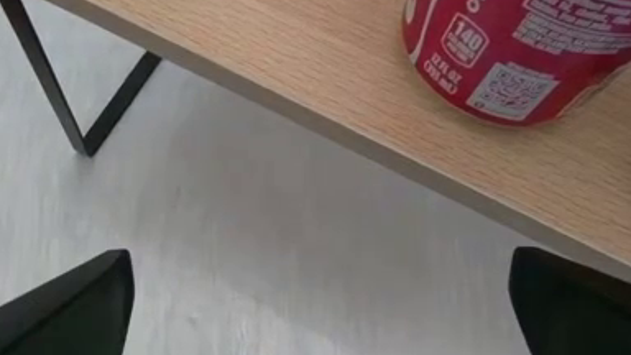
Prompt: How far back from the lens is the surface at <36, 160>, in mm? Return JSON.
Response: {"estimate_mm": 295}

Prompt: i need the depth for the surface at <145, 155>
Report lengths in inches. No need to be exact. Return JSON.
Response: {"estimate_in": 12}

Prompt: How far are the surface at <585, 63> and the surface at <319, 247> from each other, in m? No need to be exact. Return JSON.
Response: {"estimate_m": 0.19}

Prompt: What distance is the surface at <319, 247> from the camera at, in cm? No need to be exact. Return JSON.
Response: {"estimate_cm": 30}

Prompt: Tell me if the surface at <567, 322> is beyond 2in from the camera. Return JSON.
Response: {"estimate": true}

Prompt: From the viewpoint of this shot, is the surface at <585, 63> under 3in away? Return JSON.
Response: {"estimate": false}

